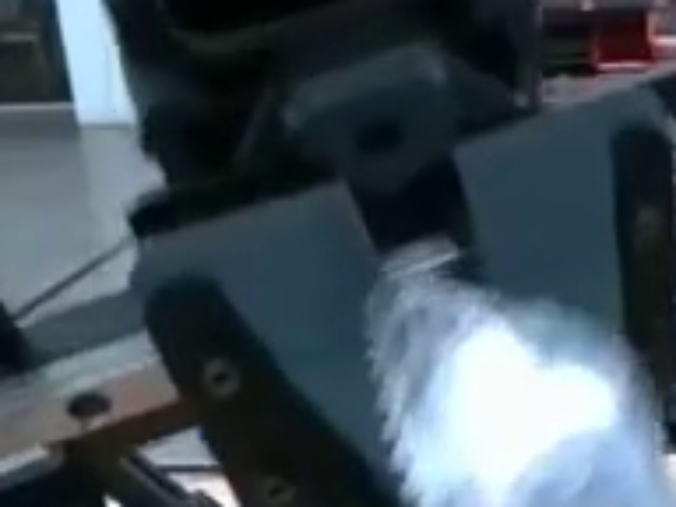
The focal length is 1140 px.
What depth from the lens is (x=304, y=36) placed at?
6.53 inches

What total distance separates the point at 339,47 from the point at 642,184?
0.047 metres

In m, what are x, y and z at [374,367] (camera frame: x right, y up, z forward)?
(0.005, -0.014, 0.140)

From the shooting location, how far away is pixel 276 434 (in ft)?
0.495

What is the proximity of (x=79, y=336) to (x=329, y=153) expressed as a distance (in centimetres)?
4.6

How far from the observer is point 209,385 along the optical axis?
5.91 inches

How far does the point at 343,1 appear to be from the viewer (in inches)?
6.52

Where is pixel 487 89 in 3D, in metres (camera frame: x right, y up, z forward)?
(0.022, 0.023, 0.166)

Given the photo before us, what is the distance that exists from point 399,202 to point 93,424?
0.054 metres

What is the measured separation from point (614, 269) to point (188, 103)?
6.3 centimetres

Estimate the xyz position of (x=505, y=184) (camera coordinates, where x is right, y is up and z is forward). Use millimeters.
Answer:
(22, 9, 146)

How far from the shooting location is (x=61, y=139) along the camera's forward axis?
5772 mm

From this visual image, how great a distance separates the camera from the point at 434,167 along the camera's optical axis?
162mm

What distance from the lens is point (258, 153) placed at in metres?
0.165

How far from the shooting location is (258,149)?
0.166 metres

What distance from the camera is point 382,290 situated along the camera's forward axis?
5.71 inches
